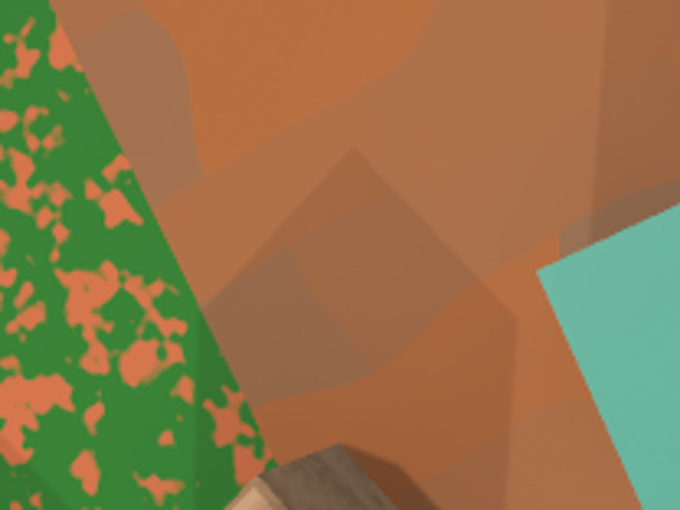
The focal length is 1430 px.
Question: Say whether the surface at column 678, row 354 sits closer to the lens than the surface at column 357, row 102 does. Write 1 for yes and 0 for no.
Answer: 1

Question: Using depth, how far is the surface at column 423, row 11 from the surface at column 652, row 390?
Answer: roughly 8.0 centimetres

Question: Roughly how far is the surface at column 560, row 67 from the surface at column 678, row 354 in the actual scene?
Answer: roughly 6.1 centimetres

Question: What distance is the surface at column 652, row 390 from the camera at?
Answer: roughly 18.7 centimetres

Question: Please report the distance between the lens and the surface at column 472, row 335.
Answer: roughly 23.3 centimetres

